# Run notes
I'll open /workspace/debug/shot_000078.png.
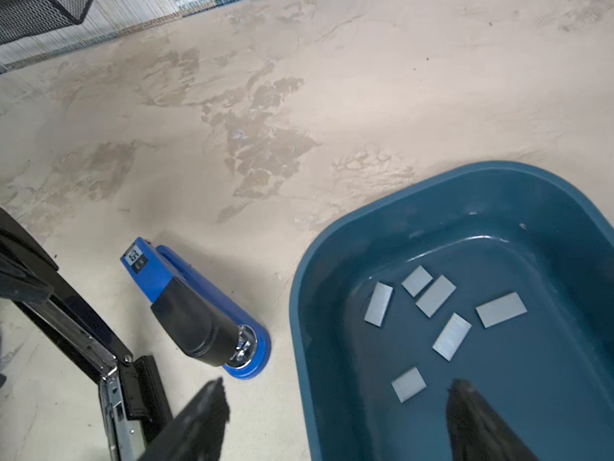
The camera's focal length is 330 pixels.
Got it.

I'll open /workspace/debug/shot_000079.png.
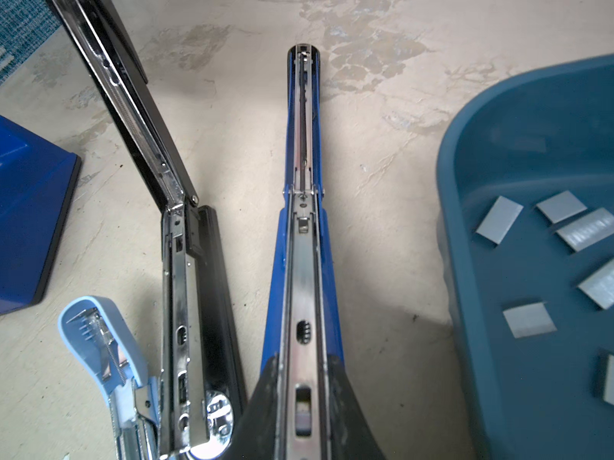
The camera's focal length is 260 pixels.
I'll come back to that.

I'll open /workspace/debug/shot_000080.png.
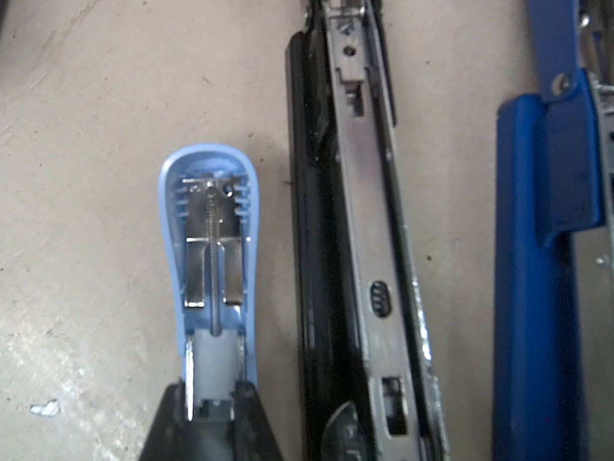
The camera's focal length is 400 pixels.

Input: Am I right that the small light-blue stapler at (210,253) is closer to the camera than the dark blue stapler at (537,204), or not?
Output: yep
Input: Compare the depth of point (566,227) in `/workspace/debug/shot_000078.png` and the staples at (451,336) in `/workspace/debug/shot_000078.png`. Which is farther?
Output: My answer is the staples at (451,336) in `/workspace/debug/shot_000078.png`.
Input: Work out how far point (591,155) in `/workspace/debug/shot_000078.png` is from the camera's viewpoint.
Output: That's 22.3 centimeters.
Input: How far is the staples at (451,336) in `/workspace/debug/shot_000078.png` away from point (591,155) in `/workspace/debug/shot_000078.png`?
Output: My estimate is 16.3 centimeters.
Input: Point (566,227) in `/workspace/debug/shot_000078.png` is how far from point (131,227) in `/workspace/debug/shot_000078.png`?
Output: The distance is about 37.3 centimeters.
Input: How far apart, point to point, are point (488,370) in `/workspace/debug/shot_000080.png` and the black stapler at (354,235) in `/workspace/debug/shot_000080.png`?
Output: Looks like 6.4 centimeters.
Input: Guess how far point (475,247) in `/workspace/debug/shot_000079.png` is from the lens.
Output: Approximately 14.6 centimeters.
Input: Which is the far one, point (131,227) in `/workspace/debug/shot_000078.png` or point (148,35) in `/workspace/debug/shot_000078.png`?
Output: The more distant is point (148,35) in `/workspace/debug/shot_000078.png`.
